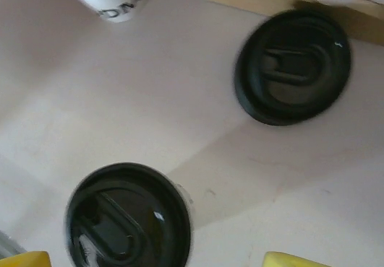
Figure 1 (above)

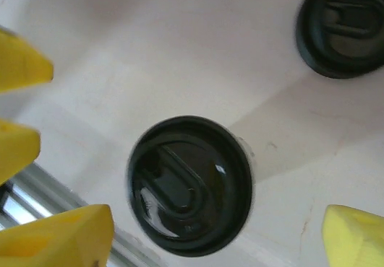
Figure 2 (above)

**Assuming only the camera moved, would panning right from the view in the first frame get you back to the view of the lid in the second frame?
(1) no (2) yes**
1

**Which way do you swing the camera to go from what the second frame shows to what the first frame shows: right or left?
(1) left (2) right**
2

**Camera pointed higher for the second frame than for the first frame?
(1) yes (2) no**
2

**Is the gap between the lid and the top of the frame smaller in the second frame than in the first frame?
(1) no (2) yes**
2

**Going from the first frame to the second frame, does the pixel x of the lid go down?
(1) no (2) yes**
1

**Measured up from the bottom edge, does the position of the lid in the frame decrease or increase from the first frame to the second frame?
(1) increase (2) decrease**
1

